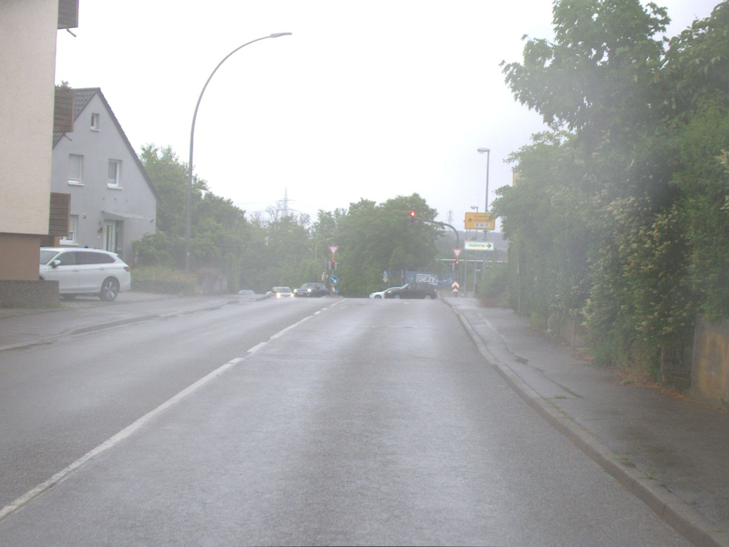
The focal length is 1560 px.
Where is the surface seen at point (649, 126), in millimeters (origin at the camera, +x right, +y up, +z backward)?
(3398, 1745, -18623)

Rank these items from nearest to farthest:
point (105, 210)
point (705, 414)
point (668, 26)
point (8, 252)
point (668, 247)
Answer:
1. point (705, 414)
2. point (668, 247)
3. point (668, 26)
4. point (8, 252)
5. point (105, 210)

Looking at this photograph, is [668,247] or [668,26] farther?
[668,26]

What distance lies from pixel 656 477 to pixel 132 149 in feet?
203

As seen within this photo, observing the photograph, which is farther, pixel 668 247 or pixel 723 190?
pixel 668 247

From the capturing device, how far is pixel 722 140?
14.6 metres

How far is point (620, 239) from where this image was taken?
22261mm

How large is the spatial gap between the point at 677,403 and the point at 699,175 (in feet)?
7.42

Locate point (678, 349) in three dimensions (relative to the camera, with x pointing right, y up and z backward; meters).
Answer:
(3.47, -0.84, -17.27)

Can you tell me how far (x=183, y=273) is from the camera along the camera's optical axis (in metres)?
56.6

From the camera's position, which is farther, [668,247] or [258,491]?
[668,247]

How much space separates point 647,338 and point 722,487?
9.36m

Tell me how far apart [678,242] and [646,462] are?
6697 mm

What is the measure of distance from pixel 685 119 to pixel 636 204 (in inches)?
43.0

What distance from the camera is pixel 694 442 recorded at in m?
12.2

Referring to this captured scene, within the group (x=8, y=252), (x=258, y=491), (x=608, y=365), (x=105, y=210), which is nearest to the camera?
(x=258, y=491)

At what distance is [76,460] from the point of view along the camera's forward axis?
11.4 meters

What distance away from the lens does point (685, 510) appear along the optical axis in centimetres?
894

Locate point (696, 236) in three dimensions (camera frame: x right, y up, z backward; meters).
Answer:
(3.61, 0.40, -16.99)

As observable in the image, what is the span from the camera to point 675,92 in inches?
679

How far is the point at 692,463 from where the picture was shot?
10839 millimetres

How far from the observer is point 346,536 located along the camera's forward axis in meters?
8.53

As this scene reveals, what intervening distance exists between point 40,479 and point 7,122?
2865 cm
